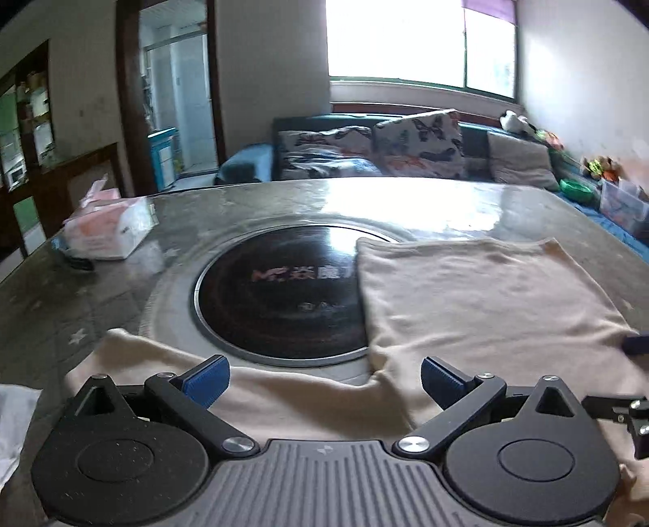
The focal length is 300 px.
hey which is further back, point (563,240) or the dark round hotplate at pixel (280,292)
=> point (563,240)
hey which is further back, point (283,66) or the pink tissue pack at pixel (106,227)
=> point (283,66)
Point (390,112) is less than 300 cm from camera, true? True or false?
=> true
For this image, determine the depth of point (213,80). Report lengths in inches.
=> 64.4 in
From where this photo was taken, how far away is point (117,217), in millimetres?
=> 318 mm
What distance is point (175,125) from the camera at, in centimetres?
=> 340.2 cm
